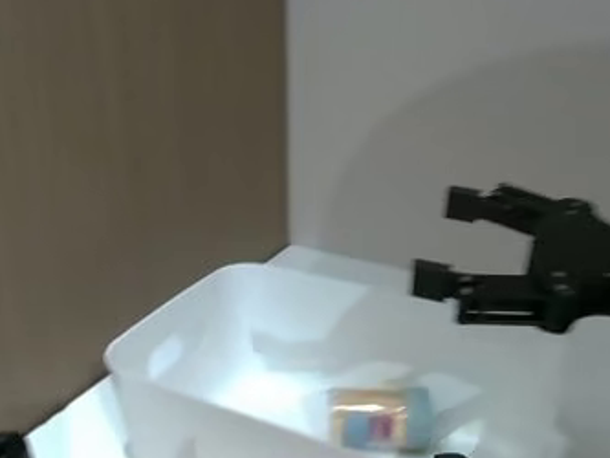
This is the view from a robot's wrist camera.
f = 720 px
[request] How far into the scene is the spot at pixel (200, 116), counting from the camera? A rough figure will do.
[reply] 0.74 metres
[request] Depth reading at the spot at pixel (442, 237)? A rough figure will do.
[reply] 0.85 metres
[request] Find the depth of the spot at pixel (530, 301). A rough figure will do.
[reply] 0.34 metres
[request] Taking 0.4 metres as the threshold, is the spot at pixel (385, 15) beyond it from the camera? (yes/no)
[reply] Yes
